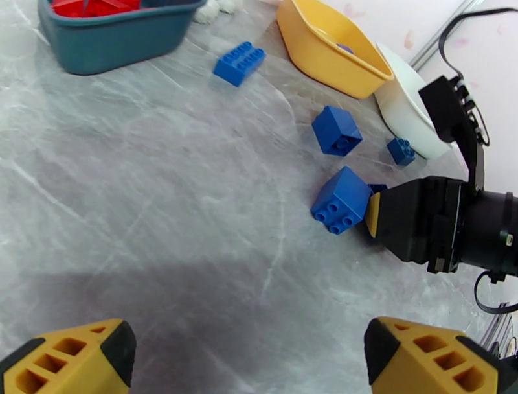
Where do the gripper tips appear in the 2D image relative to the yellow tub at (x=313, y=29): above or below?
In the 2D image, the gripper tips are below the yellow tub at (x=313, y=29).
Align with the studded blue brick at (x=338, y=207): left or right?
Easy: right.
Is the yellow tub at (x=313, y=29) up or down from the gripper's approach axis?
Move up.
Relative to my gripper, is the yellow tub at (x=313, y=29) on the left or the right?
Looks like right.
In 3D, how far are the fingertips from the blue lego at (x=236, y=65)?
It's 237 millimetres.
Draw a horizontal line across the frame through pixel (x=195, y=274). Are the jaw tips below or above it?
In the frame, the jaw tips are below pixel (x=195, y=274).
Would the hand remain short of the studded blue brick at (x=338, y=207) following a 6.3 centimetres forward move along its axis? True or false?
true
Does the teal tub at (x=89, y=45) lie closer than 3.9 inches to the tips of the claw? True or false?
false
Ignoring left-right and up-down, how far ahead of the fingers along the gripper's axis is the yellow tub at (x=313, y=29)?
274 millimetres or so.
